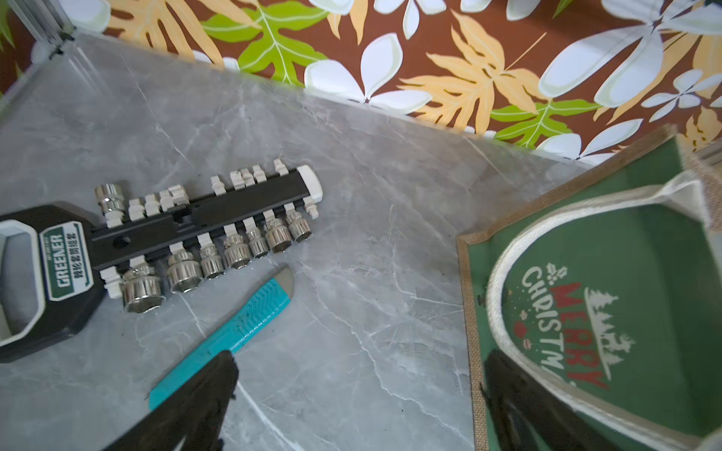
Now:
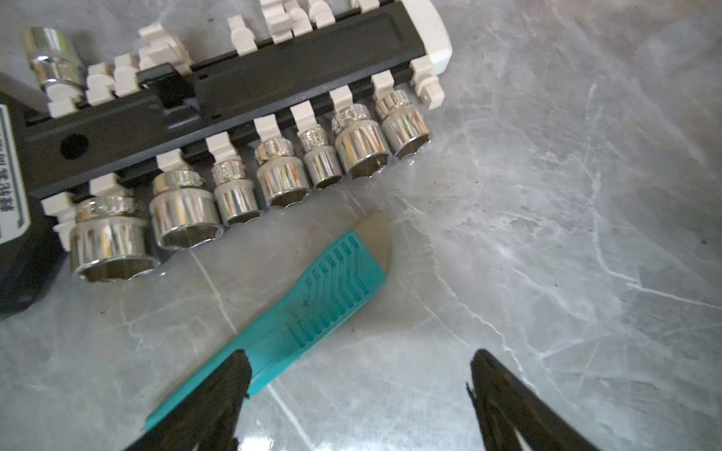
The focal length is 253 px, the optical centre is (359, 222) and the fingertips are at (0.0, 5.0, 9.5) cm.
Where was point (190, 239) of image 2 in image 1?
[183, 287]
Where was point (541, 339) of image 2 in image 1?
[370, 326]
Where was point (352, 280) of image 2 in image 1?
[272, 302]
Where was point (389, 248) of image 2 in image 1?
[292, 285]
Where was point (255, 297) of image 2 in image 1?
[218, 318]
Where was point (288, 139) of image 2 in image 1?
[241, 235]
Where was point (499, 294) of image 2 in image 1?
[349, 306]
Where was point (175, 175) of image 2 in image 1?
[180, 255]
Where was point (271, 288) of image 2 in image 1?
[227, 312]
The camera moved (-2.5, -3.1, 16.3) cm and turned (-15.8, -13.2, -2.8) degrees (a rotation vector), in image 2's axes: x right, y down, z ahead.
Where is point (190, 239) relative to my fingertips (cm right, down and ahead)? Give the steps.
Match in image 1: (183, 287)
Lens distortion: small
Corrected for the turn = (183, 287) rotated by (15.8, 13.2, 2.8) degrees = (261, 206)
Shift in x = 261 − 190 = 71 px
Pixels from centre = 261 − 359 = -98 px
Depth = (focal length × move right − pixels from centre × move ahead) / shift = (253 × (-2.5) − (-98) × 16.3) / 71 = (-632.5 − (-1597.4)) / 71 = 964.9 / 71 = 13.6 cm
Right of the camera = (x − centre x) × depth / focal length = (190 − 359) × 13.6 / 253 = -9.1 cm
Down from the camera = (y − centre y) × depth / focal length = (239 − 222) × 13.6 / 253 = 0.9 cm
From the fingertips = (right, down, depth) − fingertips = (-9.1, 0.9, 13.6) − (0.0, 5.0, 9.5) = (-9.1, -4.1, 4.1) cm
Would closing now pinch that exact spot? no
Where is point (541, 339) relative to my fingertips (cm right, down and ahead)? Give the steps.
Match in image 1: (370, 326)
Lens distortion: small
Corrected for the turn = (370, 326) rotated by (15.8, 13.2, 2.8) degrees = (424, 255)
Shift in x = 424 − 541 = -117 px
Pixels from centre = 424 − 359 = 65 px
Depth = (focal length × move right − pixels from centre × move ahead) / shift = (253 × (-2.5) − 65 × 16.3) / (-117) = (-632.5 − 1059.5) / (-117) = -1692 / (-117) = 14.5 cm
Right of the camera ≈ 10.5 cm
Down from the camera ≈ 6.2 cm
From the fingertips = (right, down, depth) − fingertips = (10.5, 6.2, 14.5) − (0.0, 5.0, 9.5) = (10.5, 1.2, 5.0) cm
Would closing now pinch that exact spot? no
